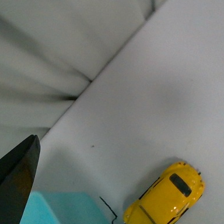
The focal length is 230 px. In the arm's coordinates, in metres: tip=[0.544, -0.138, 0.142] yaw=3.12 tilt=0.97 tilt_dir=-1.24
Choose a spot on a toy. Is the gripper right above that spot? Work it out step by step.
Toy: pixel (167, 196)
Spot straight below the gripper: (190, 161)
Gap right in the picture: about -0.022 m
Gap up in the picture: about -0.037 m
Picture right, in the arm's axes = (cos(yaw), sin(yaw)) = (cos(3.12), sin(3.12)) = (-1.000, 0.022)
Picture up, in the arm's axes = (-sin(yaw), cos(yaw)) = (-0.022, -1.000)
Move = gap right * picture right + gap up * picture up = -0.022 * (-1.000, 0.022) + (-0.037) * (-0.022, -1.000) = (0.023, 0.037) m
New position = tip + move = (0.544, -0.138) + (0.023, 0.037) = (0.567, -0.101) m
Distance to move = sqrt(0.023^2 + 0.037^2) = 0.044 m
Lined up (within 0.02 m)? 0.044 >= 0.02, so no
